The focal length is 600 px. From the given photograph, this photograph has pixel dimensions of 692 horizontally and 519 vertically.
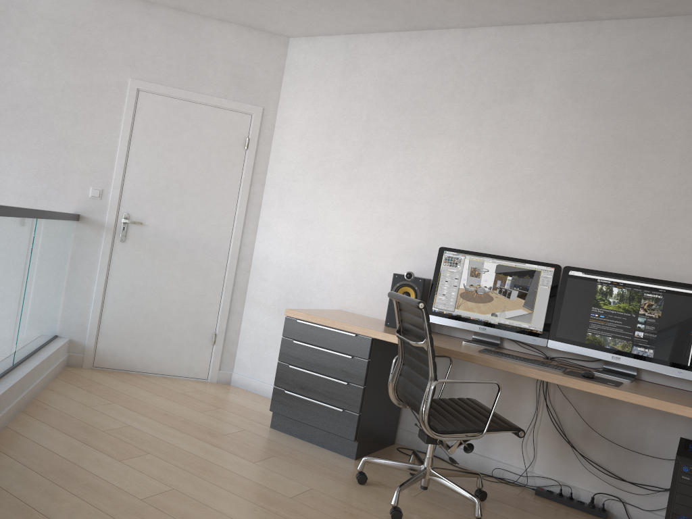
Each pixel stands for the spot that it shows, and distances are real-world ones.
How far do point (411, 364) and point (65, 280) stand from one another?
8.88 feet

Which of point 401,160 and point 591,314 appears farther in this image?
point 401,160

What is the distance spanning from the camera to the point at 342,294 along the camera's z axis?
416 centimetres

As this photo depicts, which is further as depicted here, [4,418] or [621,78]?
[621,78]

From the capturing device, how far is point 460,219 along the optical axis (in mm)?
3760

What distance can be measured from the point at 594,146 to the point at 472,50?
39.6 inches

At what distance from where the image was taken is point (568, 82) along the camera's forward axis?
348 cm

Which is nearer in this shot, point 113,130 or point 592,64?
point 592,64

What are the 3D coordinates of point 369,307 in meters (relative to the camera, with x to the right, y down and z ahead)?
(0.16, 0.33, 4.05)

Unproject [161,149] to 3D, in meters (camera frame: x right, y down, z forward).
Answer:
(-1.36, -0.81, 4.42)

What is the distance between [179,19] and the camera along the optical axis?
14.4 ft

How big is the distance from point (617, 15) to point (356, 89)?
1.71 m

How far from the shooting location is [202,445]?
322cm

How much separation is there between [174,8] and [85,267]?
2.00 metres

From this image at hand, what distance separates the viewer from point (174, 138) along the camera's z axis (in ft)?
14.6

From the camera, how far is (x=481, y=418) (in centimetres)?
291

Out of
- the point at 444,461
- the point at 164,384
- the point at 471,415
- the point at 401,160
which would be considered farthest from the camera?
the point at 164,384

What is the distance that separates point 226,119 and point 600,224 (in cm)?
274

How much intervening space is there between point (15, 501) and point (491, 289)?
253 cm

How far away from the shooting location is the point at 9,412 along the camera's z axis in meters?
3.02

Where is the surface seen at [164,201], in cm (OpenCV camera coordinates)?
(-134, -43, 444)

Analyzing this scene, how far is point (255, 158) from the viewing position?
4579 mm

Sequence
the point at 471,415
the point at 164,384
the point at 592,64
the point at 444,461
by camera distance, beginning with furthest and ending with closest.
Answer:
the point at 164,384 > the point at 444,461 > the point at 592,64 > the point at 471,415
